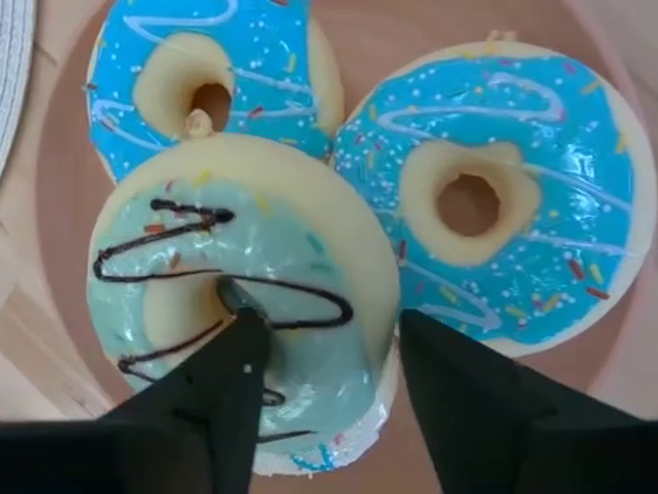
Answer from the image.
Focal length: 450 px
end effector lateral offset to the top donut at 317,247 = Left 0.5 cm
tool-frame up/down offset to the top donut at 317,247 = Up 2.4 cm
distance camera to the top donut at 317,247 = 9.2 cm
